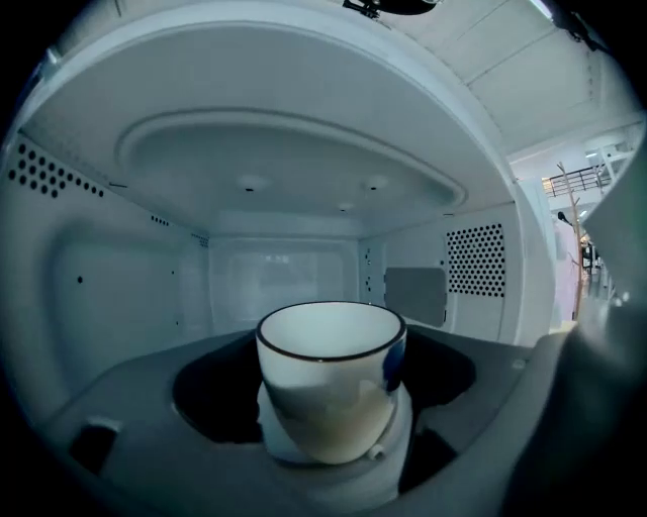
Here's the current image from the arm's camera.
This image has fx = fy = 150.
Q: What distance separates the spot at <410, 159> from the camera?
A: 3.9 inches
Q: Would you say the white cup at <329, 379> or the spot at <402, 140> is farther from the camera?
A: the spot at <402, 140>
Q: how far away is the spot at <428, 163> from the camera in this shot
A: 3.9 inches
Q: Determine the distance from the spot at <402, 140> to the spot at <413, 148>.
A: 0.5 inches
Q: Which one is closer to the lens, the spot at <413, 148> or the spot at <367, 370>, in this image?
A: the spot at <367, 370>
Q: what depth is the spot at <297, 388> at
A: 2.1 inches
